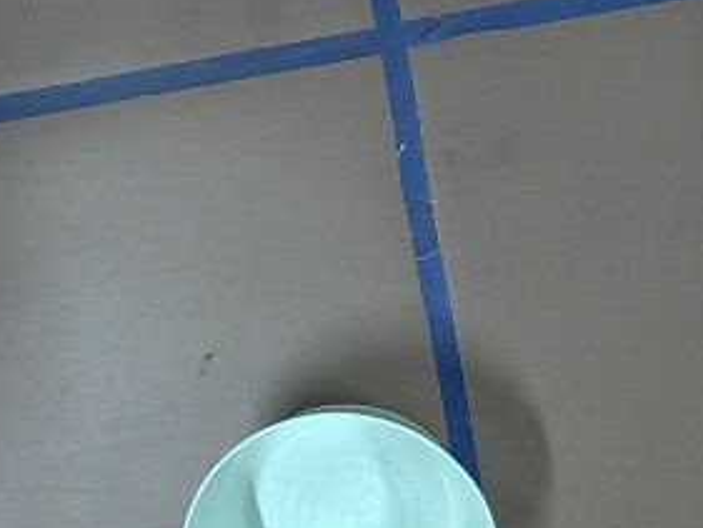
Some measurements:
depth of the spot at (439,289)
455 mm
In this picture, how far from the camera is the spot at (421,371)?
462 mm
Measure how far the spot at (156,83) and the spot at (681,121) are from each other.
200 mm
